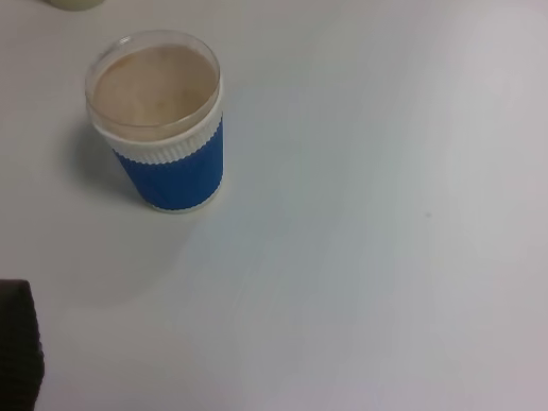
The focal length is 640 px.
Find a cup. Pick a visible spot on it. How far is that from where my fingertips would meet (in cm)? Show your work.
Where the fingertips would meet: at (311, 340), depth ≈ 12.0 cm
Cup: at (172, 160), depth ≈ 34.4 cm
Forward = object depth - fingertip depth = 34.4 - 12.0 = 22.4 cm
Right of the fingertips ≈ -6.6 cm
Down from the fingertips ≈ -3.9 cm
Straight-line distance = sqrt(forward^2 + right^2 + down^2) = sqrt(22.4^2 + (-6.6)^2 + (-3.9)^2) = 23.7 cm
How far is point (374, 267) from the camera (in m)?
0.374
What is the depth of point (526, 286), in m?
0.365
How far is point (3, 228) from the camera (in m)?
0.395
